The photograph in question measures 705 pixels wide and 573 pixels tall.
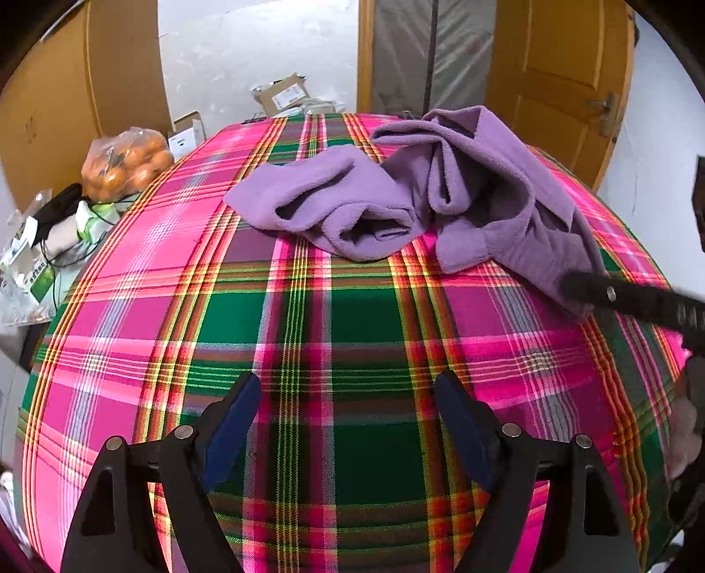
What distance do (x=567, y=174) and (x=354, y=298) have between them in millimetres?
557

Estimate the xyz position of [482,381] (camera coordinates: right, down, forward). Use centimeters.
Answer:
(6.7, 3.9, 12.2)

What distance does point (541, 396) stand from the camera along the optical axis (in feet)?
0.371

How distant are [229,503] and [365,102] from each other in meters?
1.425

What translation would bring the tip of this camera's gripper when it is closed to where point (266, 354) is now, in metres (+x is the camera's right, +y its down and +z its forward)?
(-0.042, -0.009, 0.001)

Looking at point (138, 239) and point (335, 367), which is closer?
point (335, 367)

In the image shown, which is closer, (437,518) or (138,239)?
(437,518)

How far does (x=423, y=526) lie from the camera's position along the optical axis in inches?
3.15

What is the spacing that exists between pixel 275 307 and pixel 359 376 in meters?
0.062

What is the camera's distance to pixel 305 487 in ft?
0.301

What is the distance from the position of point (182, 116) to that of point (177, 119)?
0.114ft

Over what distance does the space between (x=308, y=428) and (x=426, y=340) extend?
0.242 feet

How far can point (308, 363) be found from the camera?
12.9 cm

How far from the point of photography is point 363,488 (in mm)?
92

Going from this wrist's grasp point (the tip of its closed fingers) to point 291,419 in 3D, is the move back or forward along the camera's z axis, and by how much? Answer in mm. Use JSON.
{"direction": "back", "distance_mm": 20}

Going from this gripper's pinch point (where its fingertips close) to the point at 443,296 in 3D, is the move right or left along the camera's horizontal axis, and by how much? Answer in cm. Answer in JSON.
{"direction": "right", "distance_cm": 5.6}

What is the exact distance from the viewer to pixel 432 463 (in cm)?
9.8

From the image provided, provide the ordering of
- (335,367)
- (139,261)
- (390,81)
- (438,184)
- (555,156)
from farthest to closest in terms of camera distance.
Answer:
(390,81) > (555,156) > (139,261) > (438,184) > (335,367)

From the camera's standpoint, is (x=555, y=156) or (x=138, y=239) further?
(x=555, y=156)

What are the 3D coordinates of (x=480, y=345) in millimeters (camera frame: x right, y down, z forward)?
(71, 23, 135)

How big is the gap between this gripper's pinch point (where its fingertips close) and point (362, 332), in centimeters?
2.3

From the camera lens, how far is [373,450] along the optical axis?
10.3cm

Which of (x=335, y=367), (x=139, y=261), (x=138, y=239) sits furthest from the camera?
(x=138, y=239)

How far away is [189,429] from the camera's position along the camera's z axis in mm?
70

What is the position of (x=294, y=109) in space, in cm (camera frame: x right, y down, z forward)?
(-22.9, -79.7, 89.5)

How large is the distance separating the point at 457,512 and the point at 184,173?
1.410 feet

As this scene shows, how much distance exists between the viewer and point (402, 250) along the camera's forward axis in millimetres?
182
